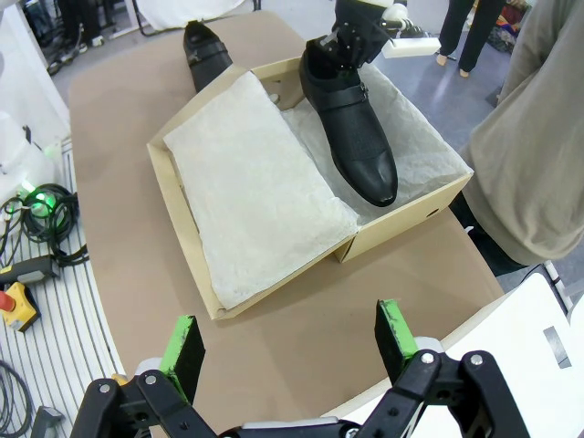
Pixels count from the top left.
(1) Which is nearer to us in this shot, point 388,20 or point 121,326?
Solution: point 388,20
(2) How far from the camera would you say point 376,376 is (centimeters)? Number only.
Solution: 42.4
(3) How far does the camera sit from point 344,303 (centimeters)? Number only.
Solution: 47.0
